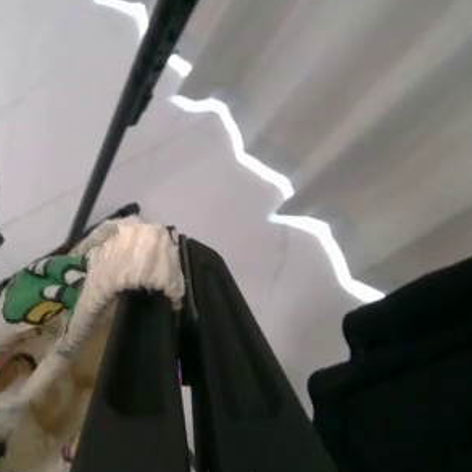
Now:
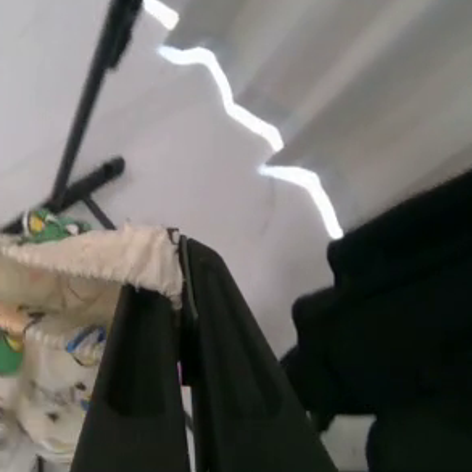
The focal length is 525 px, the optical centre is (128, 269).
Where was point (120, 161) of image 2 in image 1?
[134, 207]
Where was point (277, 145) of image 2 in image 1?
[288, 194]
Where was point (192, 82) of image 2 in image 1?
[204, 131]
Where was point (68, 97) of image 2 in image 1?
[84, 144]
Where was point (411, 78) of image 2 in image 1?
[421, 134]
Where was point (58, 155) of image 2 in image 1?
[73, 201]
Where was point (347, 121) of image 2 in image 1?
[357, 173]
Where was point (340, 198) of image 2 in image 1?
[351, 248]
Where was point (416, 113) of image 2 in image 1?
[426, 168]
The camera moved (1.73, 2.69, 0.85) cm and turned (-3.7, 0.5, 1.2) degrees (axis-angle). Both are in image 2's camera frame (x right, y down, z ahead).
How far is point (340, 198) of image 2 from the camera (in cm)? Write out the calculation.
In image 1: (351, 248)
Lens distortion: small
Without the rotation = (351, 248) rotated by (3.7, -0.5, -1.2) degrees = (346, 209)
Disparity in y = 209 - 198 = 11 px
Pixels from centre = 209 - 269 = -60 px
Depth = (focal length * move down - pixels from centre * move ahead) / disparity = (525 * 2.69 - (-60) * 0.85) / 11 = (1412.25 - (-51)) / 11 = 1463.25 / 11 = 133.0 cm
